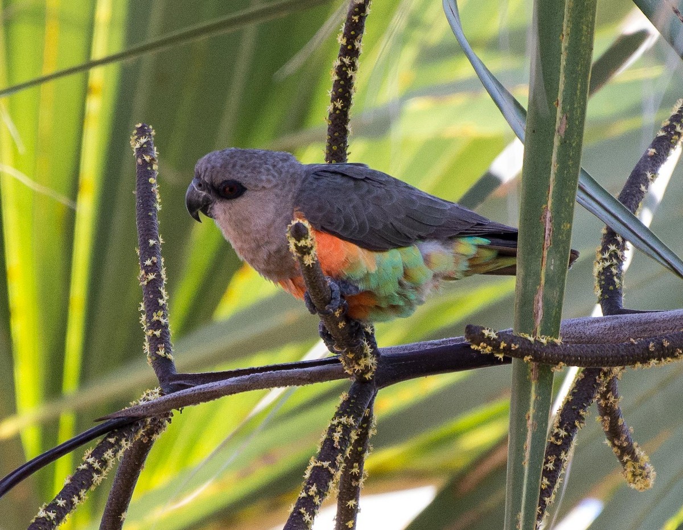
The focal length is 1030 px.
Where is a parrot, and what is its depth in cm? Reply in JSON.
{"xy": [346, 229], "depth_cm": 55.1}
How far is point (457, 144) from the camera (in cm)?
59.2
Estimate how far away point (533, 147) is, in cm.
29.6
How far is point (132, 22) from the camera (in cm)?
59.5
